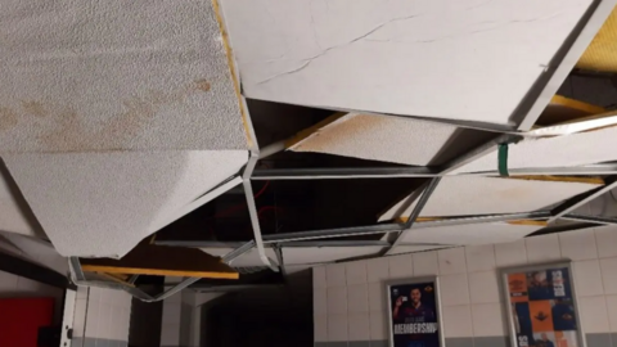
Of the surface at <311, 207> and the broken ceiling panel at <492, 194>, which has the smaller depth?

broken ceiling panel at <492, 194>

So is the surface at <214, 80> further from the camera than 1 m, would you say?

Yes

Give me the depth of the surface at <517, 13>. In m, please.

2.38

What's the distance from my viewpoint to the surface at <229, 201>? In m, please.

4.71

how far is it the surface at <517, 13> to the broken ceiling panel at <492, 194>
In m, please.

1.57

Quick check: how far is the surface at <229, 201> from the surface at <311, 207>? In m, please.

0.52

